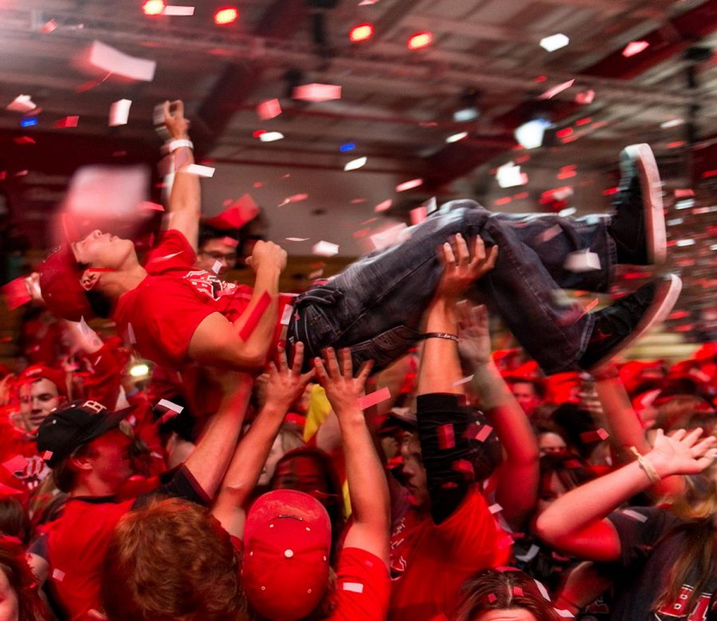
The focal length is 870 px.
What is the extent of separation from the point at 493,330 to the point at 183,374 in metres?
3.30

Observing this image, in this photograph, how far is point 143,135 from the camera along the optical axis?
678cm

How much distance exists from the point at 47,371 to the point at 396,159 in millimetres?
5250

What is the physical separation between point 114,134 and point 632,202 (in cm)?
519

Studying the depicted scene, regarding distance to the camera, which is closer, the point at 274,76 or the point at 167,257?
the point at 167,257

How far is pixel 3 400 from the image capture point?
3.48m

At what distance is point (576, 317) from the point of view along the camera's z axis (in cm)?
221

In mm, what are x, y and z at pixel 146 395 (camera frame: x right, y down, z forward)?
(-816, 324, 3342)

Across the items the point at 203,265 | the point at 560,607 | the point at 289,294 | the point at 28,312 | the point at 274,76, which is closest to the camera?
the point at 560,607

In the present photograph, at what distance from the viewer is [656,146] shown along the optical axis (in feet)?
25.5

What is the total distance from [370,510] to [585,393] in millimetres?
1998

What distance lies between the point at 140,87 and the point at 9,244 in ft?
5.64

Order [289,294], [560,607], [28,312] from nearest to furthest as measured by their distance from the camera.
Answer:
[560,607] → [289,294] → [28,312]

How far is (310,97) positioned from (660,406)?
178 inches

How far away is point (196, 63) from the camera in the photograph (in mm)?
6359

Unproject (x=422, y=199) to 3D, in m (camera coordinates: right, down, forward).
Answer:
(0.62, -1.06, 8.34)

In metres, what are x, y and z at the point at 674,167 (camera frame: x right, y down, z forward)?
(2.59, -1.17, 7.12)

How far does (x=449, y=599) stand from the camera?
189 cm

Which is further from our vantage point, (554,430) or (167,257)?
(554,430)

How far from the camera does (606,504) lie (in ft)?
6.25

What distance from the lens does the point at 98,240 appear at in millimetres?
2420

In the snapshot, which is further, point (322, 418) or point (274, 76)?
point (274, 76)

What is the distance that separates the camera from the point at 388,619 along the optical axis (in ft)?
6.39
